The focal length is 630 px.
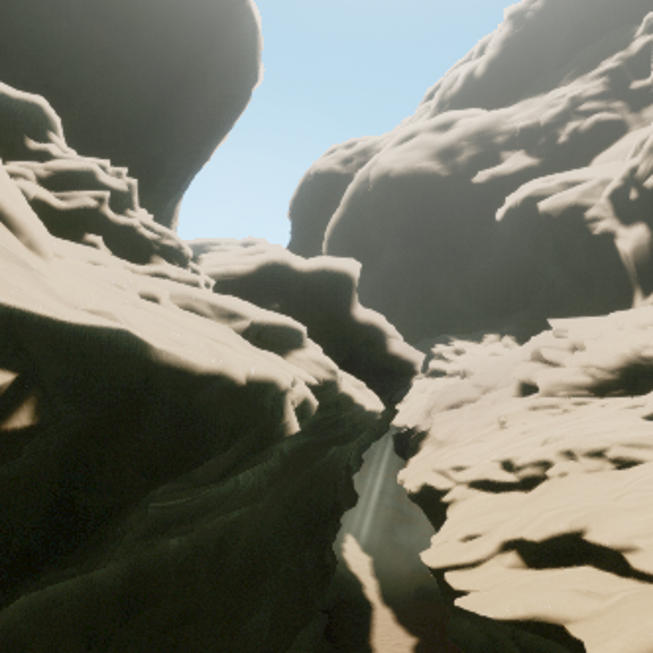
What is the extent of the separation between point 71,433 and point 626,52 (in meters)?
73.4

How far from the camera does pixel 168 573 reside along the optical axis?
1264cm

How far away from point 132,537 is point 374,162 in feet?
243

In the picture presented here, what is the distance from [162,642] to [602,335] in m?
18.5

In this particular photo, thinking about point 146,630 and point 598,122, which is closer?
point 146,630

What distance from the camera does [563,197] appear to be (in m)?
46.2

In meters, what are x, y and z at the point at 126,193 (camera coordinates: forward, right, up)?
(14.01, -4.42, 2.95)

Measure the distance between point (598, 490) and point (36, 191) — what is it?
12031 millimetres

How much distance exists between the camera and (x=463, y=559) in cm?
1058

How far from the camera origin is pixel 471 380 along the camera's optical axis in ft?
113

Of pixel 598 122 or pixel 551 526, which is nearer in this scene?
pixel 551 526

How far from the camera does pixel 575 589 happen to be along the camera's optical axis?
748 centimetres

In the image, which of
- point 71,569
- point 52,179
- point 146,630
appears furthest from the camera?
point 146,630

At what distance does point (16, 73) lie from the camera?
109 ft

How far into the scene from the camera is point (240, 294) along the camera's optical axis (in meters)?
27.3

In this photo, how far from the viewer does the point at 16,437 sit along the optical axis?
3915 millimetres

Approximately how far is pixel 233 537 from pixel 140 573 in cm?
347

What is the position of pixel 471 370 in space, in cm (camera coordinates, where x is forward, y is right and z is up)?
(3648, 843, -256)

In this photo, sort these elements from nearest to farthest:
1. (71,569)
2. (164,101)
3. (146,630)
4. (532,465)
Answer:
1. (71,569)
2. (146,630)
3. (532,465)
4. (164,101)

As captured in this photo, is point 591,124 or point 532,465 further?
point 591,124

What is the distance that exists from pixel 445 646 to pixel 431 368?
2167 cm

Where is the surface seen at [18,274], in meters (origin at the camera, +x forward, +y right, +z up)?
(4.83, -2.34, 0.40)

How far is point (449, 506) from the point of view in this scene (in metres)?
16.2
